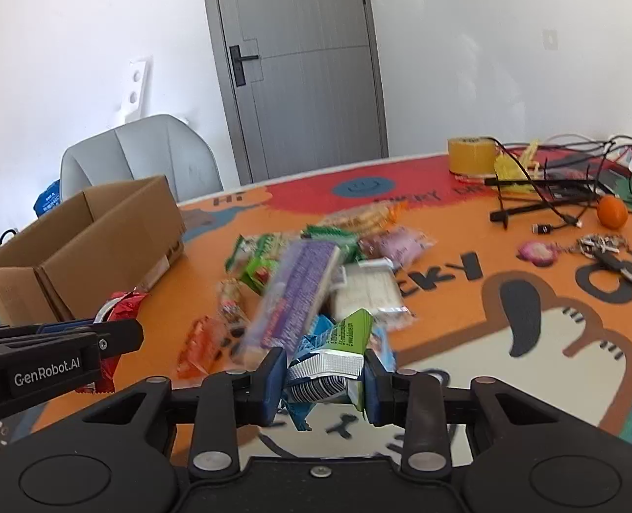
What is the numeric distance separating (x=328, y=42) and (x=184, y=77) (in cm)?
79.0

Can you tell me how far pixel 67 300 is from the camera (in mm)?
245

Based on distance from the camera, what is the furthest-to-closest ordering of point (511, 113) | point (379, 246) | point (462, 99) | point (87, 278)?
1. point (462, 99)
2. point (511, 113)
3. point (379, 246)
4. point (87, 278)

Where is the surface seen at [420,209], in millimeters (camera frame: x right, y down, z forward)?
(131, -60, 444)

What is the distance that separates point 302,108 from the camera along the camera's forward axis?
6.256ft

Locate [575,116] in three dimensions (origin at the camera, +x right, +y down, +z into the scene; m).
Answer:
(0.603, -0.334, 0.649)

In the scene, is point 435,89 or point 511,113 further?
point 435,89

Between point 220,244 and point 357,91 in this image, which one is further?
point 357,91

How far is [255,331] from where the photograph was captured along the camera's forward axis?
23.7 centimetres

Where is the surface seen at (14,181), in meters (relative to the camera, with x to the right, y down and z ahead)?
(-1.924, -0.499, 1.713)

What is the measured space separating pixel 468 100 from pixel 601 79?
60.4 centimetres

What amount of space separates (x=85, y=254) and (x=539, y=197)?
530 millimetres

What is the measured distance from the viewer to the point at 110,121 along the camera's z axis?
171.8cm

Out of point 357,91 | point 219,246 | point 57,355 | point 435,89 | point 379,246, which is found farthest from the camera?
point 357,91

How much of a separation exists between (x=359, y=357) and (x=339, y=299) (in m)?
0.140

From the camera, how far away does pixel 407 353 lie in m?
0.240

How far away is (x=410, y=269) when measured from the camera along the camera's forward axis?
1.082 feet

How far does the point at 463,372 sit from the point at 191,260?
0.321m

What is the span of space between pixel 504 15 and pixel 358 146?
1.335 meters

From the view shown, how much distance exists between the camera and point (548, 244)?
0.325 m

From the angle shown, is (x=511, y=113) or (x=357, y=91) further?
(x=357, y=91)

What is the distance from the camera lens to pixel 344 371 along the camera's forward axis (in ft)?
0.390

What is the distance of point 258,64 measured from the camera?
1.749 meters
